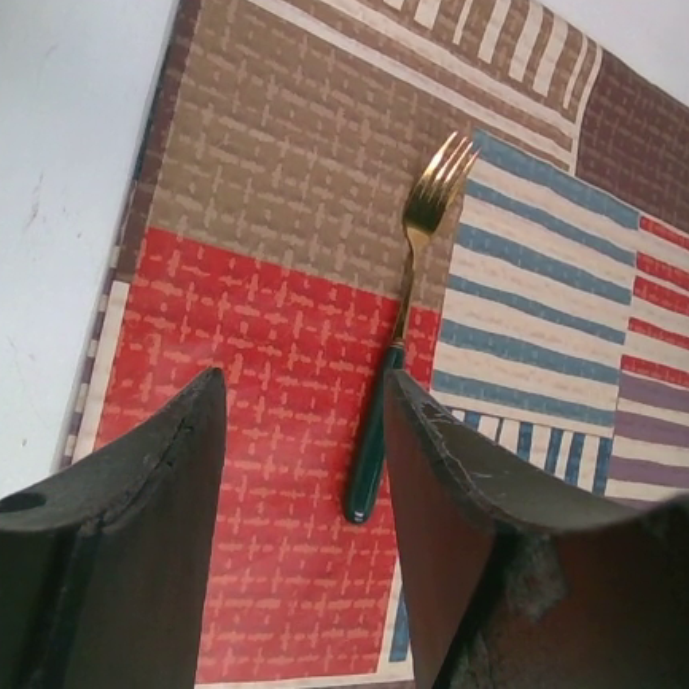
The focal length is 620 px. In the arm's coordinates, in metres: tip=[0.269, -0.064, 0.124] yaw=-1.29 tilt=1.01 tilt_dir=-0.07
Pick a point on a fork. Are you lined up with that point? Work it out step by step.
Fork: pixel (439, 183)
Going straight down, the gripper lands at: (168, 367)
Error right in the picture ≈ 0.139 m
Error up in the picture ≈ 0.089 m
Picture right, in the arm's axes = (cos(yaw), sin(yaw)) = (cos(-1.29), sin(-1.29)) = (0.277, -0.961)
Picture up, in the arm's axes = (-sin(yaw), cos(yaw)) = (0.961, 0.277)
Move = error right * picture right + error up * picture up = 0.139 * (0.277, -0.961) + 0.089 * (0.961, 0.277) = (0.124, -0.109) m
New position = tip + move = (0.269, -0.064) + (0.124, -0.109) = (0.393, -0.173) m
Distance to move = sqrt(0.124^2 + (-0.109)^2) = 0.165 m
Lined up (within 0.02 m)? 0.165 >= 0.02, so no
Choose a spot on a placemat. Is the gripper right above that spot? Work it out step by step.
Placemat: pixel (333, 48)
Going straight down, the gripper lands at: (168, 367)
Error right in the picture ≈ 0.077 m
Error up in the picture ≈ 0.147 m
Picture right, in the arm's axes = (cos(yaw), sin(yaw)) = (cos(-1.29), sin(-1.29)) = (0.277, -0.961)
Picture up, in the arm's axes = (-sin(yaw), cos(yaw)) = (0.961, 0.277)
Move = error right * picture right + error up * picture up = 0.077 * (0.277, -0.961) + 0.147 * (0.961, 0.277) = (0.163, -0.033) m
New position = tip + move = (0.269, -0.064) + (0.163, -0.033) = (0.432, -0.097) m
Distance to move = sqrt(0.163^2 + (-0.033)^2) = 0.166 m
Lined up (within 0.02 m)? 0.166 >= 0.02, so no
